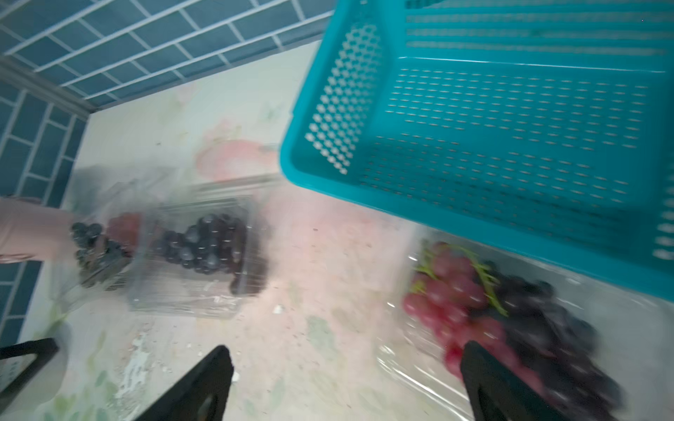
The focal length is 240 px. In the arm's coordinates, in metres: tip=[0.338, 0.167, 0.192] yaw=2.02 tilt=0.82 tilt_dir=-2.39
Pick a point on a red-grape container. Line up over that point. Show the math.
Red-grape container: pixel (607, 334)
Where the gripper would land: (390, 317)
Offset right in the image ≈ 0.183 m
Offset up in the image ≈ -0.007 m
Image right, in the arm's axes = (cos(yaw), sin(yaw)) = (cos(2.02), sin(2.02)) = (-0.434, 0.901)
Image up, in the arm's axes = (-sin(yaw), cos(yaw)) = (-0.901, -0.434)
Move = offset right × image right + offset up × image up = 0.183 × (-0.434, 0.901) + (-0.007) × (-0.901, -0.434) = (-0.073, 0.168) m
Goal = tip + move = (0.338, 0.167) + (-0.073, 0.168) = (0.265, 0.335) m
Length of the move = √((-0.073)² + 0.168²) = 0.183 m
Lined up before moving (within 0.02 m)? 0.183 ≥ 0.02, so no
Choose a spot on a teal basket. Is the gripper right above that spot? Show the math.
Teal basket: pixel (481, 119)
Where the gripper would land: (390, 317)
Offset right in the image ≈ 0.119 m
Offset up in the image ≈ 0.209 m
Image right, in the arm's axes = (cos(yaw), sin(yaw)) = (cos(2.02), sin(2.02)) = (-0.434, 0.901)
Image up, in the arm's axes = (-sin(yaw), cos(yaw)) = (-0.901, -0.434)
Move = offset right × image right + offset up × image up = 0.119 × (-0.434, 0.901) + 0.209 × (-0.901, -0.434) = (-0.240, 0.017) m
Goal = tip + move = (0.338, 0.167) + (-0.240, 0.017) = (0.098, 0.184) m
Length of the move = √((-0.240)² + 0.017²) = 0.241 m
Lined up (within 0.02 m)? 0.241 ≥ 0.02, so no
